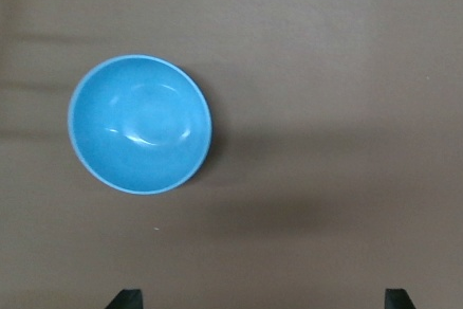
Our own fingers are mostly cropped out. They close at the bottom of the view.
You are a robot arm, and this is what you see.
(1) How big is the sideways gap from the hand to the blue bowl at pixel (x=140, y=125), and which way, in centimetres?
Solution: left: 14.9
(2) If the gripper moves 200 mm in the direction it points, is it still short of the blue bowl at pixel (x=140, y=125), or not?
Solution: yep
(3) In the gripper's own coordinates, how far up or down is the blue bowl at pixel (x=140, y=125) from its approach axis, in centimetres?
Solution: up: 5.7
